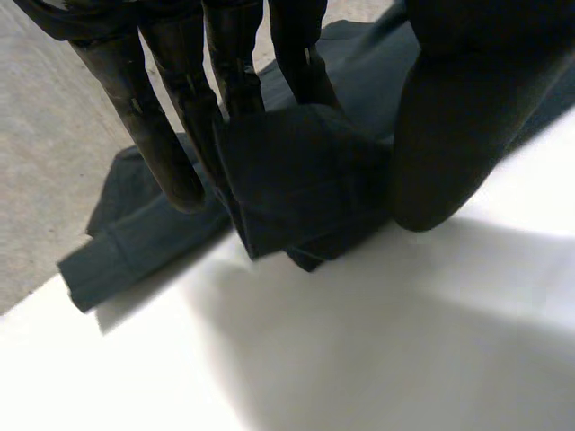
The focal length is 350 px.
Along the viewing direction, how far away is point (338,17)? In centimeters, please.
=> 72.7 centimeters
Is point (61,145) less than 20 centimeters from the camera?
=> no
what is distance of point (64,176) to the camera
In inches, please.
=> 19.2 inches
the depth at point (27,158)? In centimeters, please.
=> 46.4 centimeters
